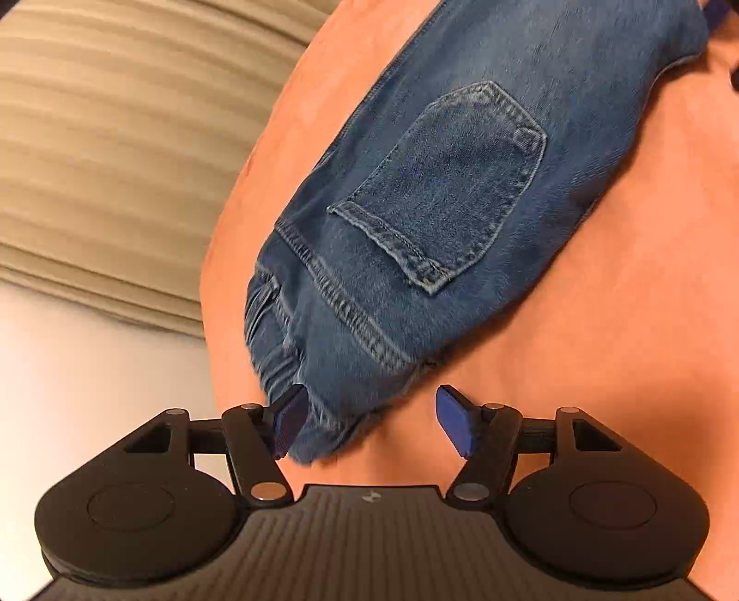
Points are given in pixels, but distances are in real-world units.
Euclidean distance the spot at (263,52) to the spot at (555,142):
57.9 inches
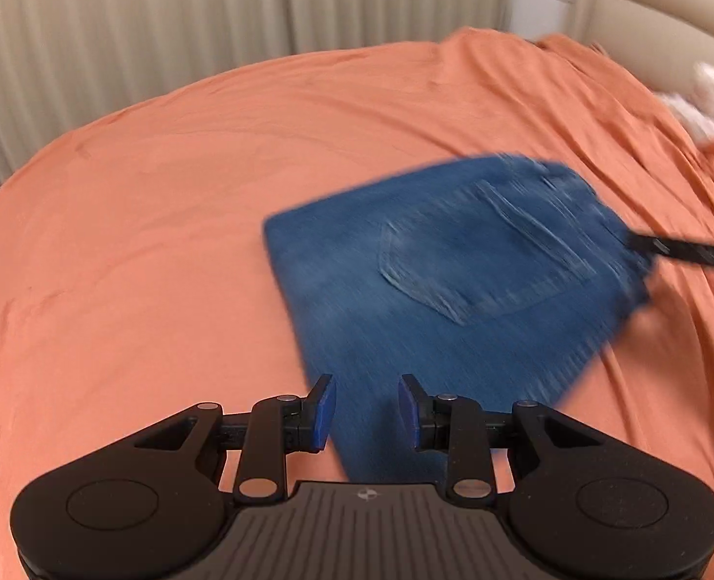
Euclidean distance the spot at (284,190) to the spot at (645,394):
16.4 inches
